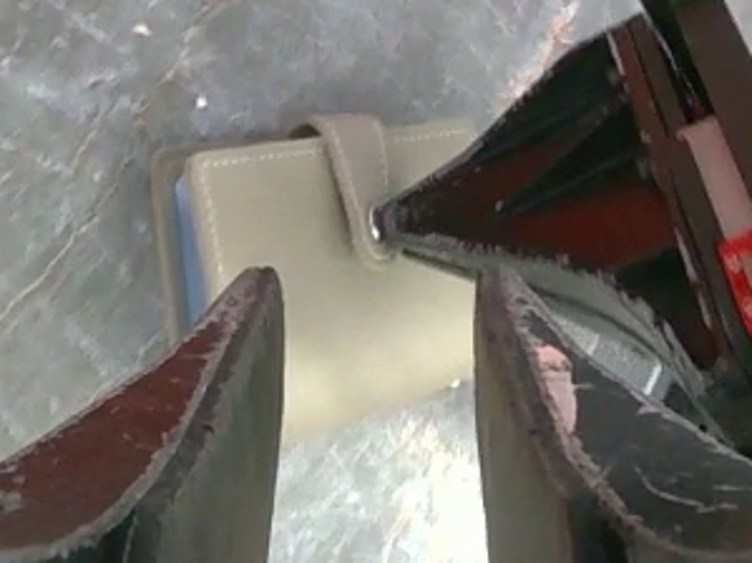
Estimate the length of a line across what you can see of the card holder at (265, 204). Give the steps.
Actual size ~ 8.0 cm
Edge pixels: (309, 122), (344, 422)
Apparent size = sqrt((344 - 309)**2 + (422 - 122)**2) = 302 px
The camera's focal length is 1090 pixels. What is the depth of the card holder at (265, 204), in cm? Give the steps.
Distance = focal length * actual size / apparent size = 1090 * 8.0 / 302 = 28.9 cm
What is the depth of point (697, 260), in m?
0.197
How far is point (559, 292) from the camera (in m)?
0.240
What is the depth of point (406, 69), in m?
0.337
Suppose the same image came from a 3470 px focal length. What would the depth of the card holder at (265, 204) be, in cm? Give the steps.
Distance = focal length * actual size / apparent size = 3470 * 8.0 / 302 = 91.9 cm
